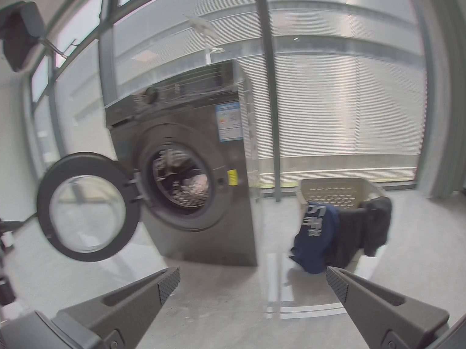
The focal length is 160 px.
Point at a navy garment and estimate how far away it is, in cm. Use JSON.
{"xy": [314, 238], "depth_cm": 55.1}
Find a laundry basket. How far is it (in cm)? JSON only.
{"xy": [344, 193], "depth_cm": 75.2}
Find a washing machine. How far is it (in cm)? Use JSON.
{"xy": [184, 133], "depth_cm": 47.8}
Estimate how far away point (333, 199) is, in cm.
77.8
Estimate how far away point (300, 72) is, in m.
0.96
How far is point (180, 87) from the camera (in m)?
0.41
